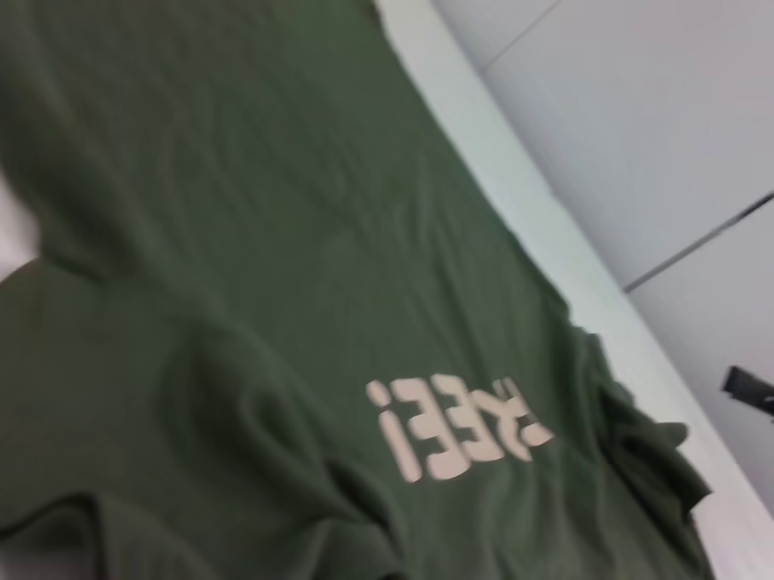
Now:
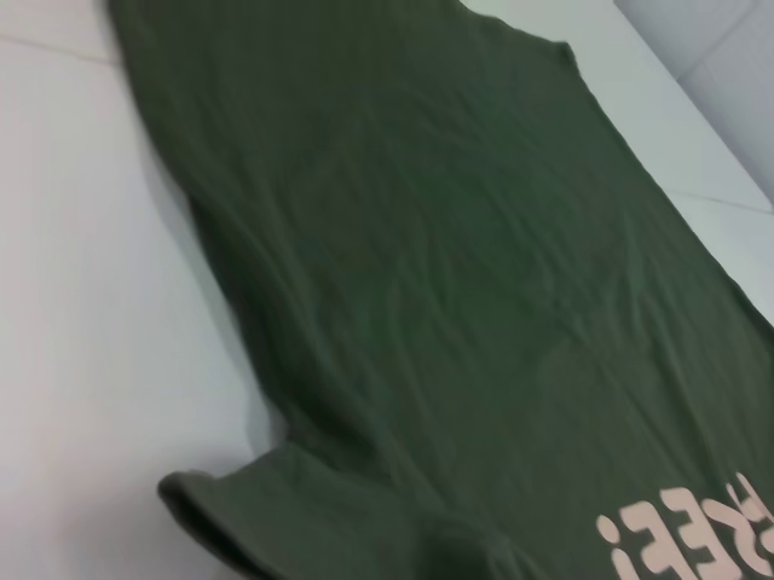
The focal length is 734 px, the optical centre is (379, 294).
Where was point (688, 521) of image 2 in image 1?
[458, 404]
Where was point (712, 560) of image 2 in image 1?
[478, 439]
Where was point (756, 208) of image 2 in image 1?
[536, 187]
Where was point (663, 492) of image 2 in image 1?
[436, 376]
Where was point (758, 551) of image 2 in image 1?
[519, 439]
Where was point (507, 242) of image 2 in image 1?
[300, 137]
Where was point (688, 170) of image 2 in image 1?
[479, 141]
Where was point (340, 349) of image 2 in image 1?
[96, 169]
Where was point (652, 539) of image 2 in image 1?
[422, 411]
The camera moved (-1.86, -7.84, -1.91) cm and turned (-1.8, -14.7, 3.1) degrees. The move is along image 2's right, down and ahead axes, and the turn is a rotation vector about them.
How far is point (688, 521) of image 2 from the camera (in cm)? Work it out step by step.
Match in image 1: (458, 404)
Lens distortion: small
With the camera's turn undone = (458, 404) rotated by (1.8, 14.7, -3.1) degrees = (663, 377)
Disparity in y = 377 - 521 = -144 px
Pixels from centre = 377 - 294 = 83 px
Depth = (focal length * move down - pixels from centre * move ahead) / disparity = (734 * (-7.84) - 83 * (-1.91)) / (-144) = (-5754.56 - (-158.53)) / (-144) = -5596.03 / (-144) = 38.9 cm
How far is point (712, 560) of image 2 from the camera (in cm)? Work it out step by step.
Match in image 1: (478, 439)
Lens distortion: small
With the camera's turn undone = (478, 439) rotated by (1.8, 14.7, -3.1) degrees = (688, 413)
Disparity in y = 413 - 560 = -147 px
Pixels from centre = 413 - 294 = 119 px
Depth = (focal length * move down - pixels from centre * move ahead) / disparity = (734 * (-7.84) - 119 * (-1.91)) / (-147) = (-5754.56 - (-227.29)) / (-147) = -5527.27 / (-147) = 37.6 cm
